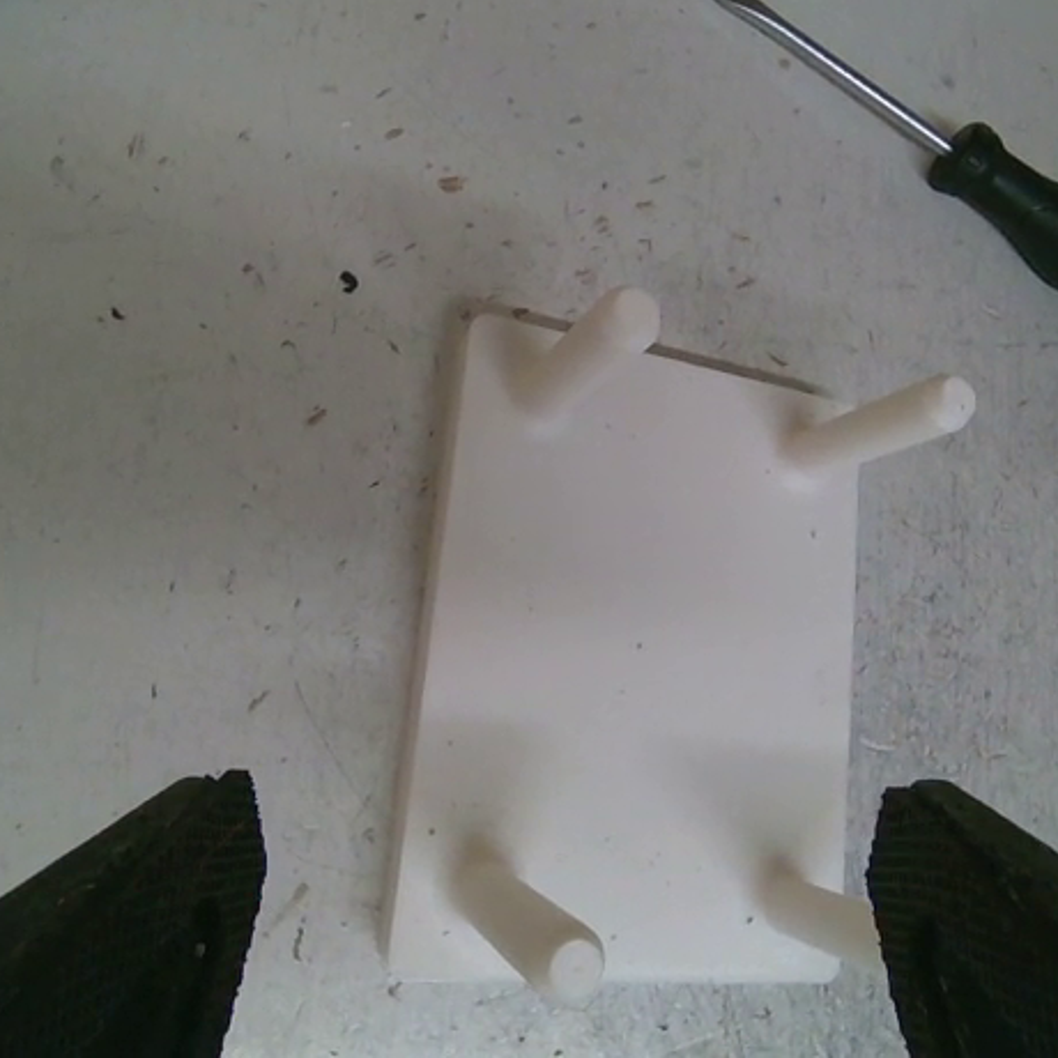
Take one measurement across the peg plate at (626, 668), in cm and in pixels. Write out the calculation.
Real size ≈ 16.5 cm
Opposite edges: (627, 981), (710, 358)
Apparent size = √((710 − 627)² + (981 − 358)²) = 629 px
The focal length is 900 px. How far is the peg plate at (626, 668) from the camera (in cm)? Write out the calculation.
Distance from the camera = focal length × real size ÷ apparent size = 900 × 16.5 ÷ 629 = 23.6 cm
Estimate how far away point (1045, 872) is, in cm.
7.2
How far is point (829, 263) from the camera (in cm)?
29.0
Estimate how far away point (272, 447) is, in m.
0.219
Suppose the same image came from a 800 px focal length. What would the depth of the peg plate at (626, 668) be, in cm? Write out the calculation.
Distance from the camera = focal length × real size ÷ apparent size = 800 × 16.5 ÷ 629 = 21.0 cm
